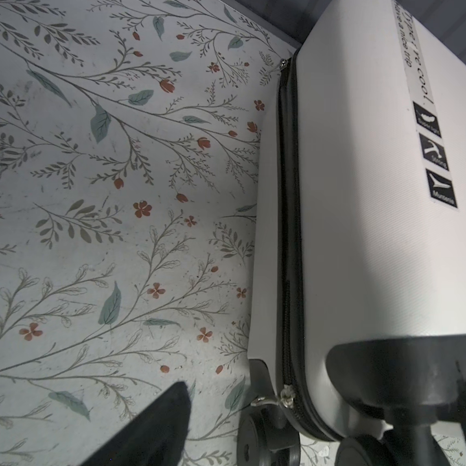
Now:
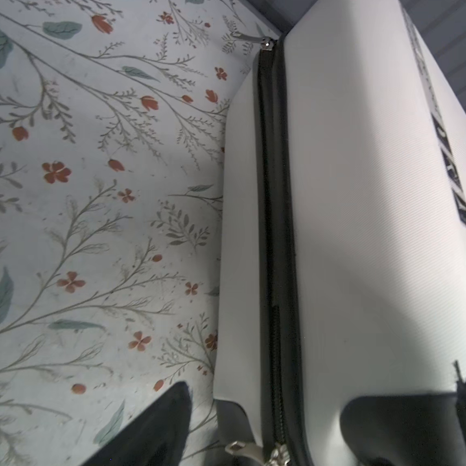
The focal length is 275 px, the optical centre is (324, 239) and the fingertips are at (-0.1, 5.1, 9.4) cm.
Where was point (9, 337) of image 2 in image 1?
[120, 330]
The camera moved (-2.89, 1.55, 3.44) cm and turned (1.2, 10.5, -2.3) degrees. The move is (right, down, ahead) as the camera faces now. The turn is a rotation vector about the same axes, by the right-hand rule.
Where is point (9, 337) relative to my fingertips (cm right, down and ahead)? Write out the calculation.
Same point in image 1: (120, 330)
Lens distortion: small, but non-square pixels can throw off triangulation
Estimated depth ≈ 17.1 cm
Right of the camera ≈ -19.7 cm
Down from the camera ≈ 5.7 cm
From the fingertips = (right, down, depth) − fingertips = (-19.7, 5.7, 17.1) − (-0.1, 5.1, 9.4) = (-19.6, 0.6, 7.7) cm
If I closed now, would that point be between the fingertips? no
